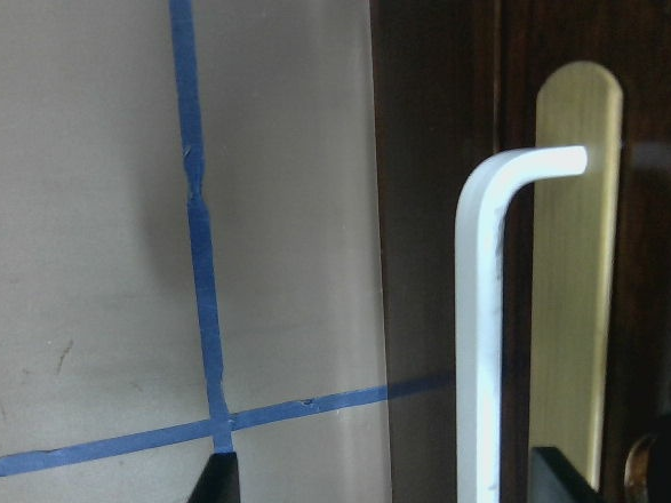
How much up-down offset separates the pale bent handle @ (479, 344) from the TCP's approach line in the tool frame (cm)? -> 4.1 cm up
My fingers need to get to the drawer @ (657, 252). Left or right, up or down, forward or back, by how much each (cm)? -> 6.4 cm right, then 6.7 cm up, then 2.4 cm back
Could you estimate how far the pale bent handle @ (479, 344) is from the camera (cm)? -> ~14.1 cm
